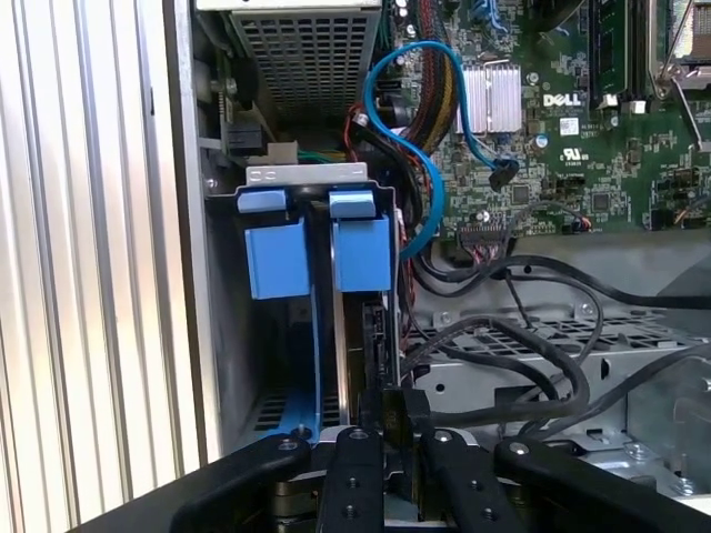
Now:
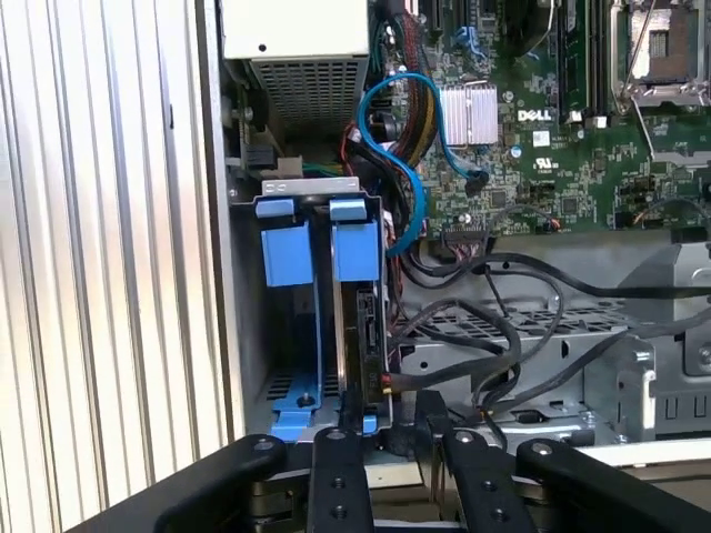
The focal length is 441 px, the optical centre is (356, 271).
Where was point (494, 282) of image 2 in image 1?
[516, 289]
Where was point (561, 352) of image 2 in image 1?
[600, 372]
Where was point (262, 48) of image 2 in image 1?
out of view
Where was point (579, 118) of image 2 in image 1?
[614, 102]
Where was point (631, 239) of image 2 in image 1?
[667, 240]
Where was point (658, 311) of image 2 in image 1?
[706, 323]
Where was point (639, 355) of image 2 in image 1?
[709, 384]
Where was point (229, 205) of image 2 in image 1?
[203, 197]
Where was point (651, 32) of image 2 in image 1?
[695, 5]
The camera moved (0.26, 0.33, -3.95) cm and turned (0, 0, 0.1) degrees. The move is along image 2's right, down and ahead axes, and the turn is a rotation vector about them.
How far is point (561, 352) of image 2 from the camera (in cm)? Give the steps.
Match in image 1: (600, 372)
Lens distortion: small
Without the rotation = (600, 372) rotated by (0, 0, -0.1) degrees = (600, 372)
Shift in x = 600 − 561 = 39 px
Pixels from centre = 600 − 356 = 244 px
Depth = (focal length × move right − pixels from centre × move ahead) / shift = (441 × 0.26 − 244 × (-3.95)) / 39 = (114.66 − (-963.8)) / 39 = 1078.46 / 39 = 27.7 cm
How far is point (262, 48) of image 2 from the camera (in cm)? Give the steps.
Match in image 1: out of view, so can't triangulate
Depth by eye ≈ 18.5 cm
